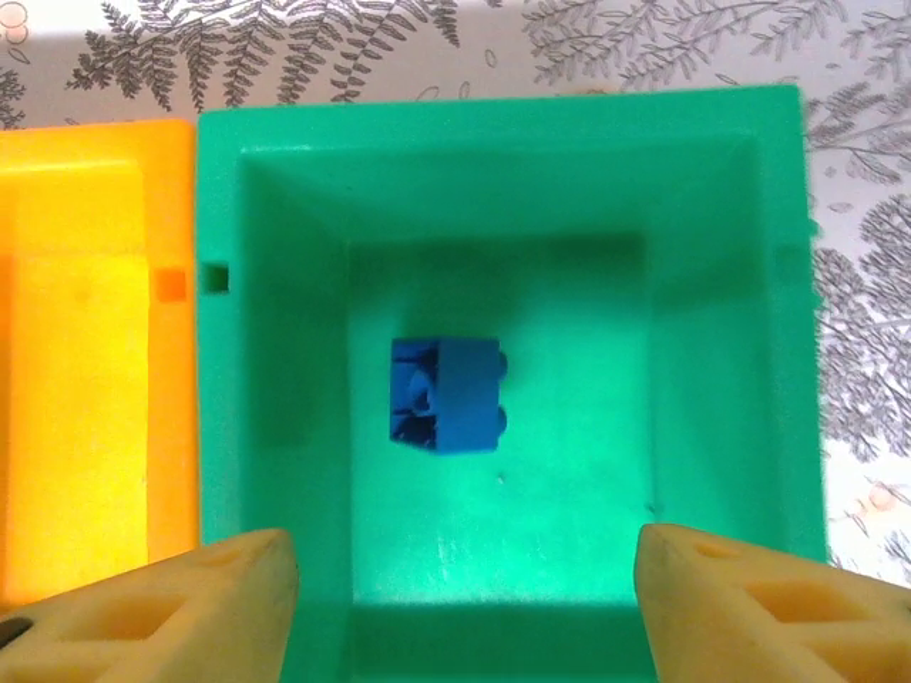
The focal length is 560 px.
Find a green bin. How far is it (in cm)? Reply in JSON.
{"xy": [571, 500], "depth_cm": 17.8}
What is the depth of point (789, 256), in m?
0.10
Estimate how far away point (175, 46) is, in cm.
19.7
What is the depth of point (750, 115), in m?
0.10
